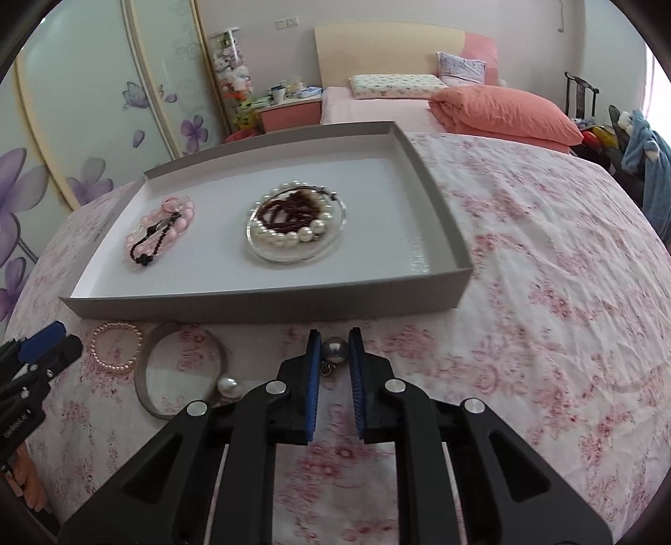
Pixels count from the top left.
grey pearl earring position in the image = (334, 350)
pixel of the tray = (269, 303)
